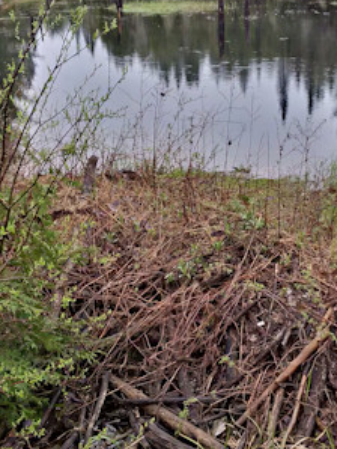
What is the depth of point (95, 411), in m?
3.274
